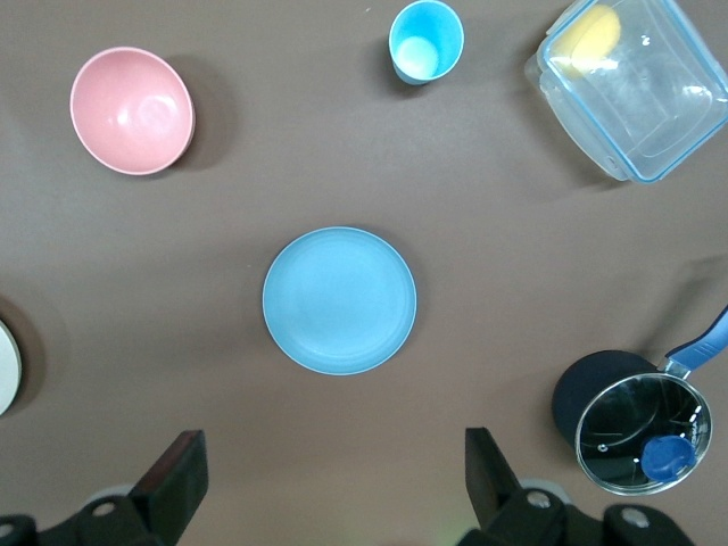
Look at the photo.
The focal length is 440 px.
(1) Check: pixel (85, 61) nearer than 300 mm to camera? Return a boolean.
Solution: False
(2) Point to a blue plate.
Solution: (339, 300)
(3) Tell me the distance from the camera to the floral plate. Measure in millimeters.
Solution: Floral plate not found
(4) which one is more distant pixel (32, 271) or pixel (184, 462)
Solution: Pixel (32, 271)
